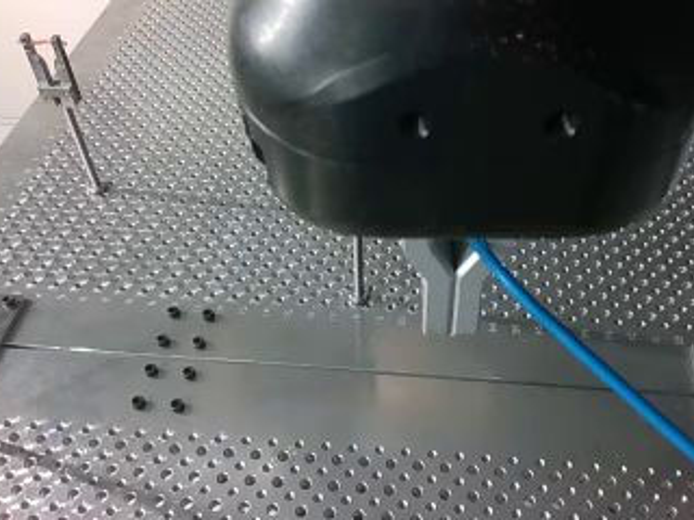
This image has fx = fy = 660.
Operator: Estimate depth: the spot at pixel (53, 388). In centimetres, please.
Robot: It's about 54 centimetres away.
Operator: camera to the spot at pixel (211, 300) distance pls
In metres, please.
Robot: Somewhere near 0.60 metres.
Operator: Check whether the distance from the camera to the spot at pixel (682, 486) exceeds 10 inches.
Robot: yep
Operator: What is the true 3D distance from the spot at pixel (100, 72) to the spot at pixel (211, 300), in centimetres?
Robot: Just about 42 centimetres.
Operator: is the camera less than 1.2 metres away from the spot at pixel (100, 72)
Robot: yep
